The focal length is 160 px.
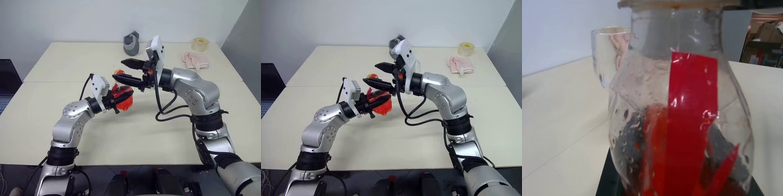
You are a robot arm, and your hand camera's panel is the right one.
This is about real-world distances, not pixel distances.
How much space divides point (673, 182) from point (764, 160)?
243 mm

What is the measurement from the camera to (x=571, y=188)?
8.33 inches

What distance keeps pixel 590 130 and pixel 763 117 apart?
344 mm

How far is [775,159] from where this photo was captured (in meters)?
0.239

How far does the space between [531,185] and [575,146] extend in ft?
0.242

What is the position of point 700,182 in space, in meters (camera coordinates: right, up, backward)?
(0.018, -0.032, -0.062)

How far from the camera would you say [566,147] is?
0.898 feet

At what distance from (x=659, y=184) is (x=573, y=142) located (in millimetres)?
270

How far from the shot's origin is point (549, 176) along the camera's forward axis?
0.742 feet

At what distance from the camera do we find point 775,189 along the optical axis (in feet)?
0.667

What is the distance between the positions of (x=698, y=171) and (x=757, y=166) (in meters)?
0.219

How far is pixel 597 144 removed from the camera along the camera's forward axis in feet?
0.908

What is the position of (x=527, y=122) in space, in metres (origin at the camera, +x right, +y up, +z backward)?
(-0.262, -0.050, -0.335)

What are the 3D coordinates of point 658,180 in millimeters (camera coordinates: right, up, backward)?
(2, -31, -61)

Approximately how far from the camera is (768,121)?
313mm

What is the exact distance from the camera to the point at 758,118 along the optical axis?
12.65 inches

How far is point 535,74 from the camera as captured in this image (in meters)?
0.584

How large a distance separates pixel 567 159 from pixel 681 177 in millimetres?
245
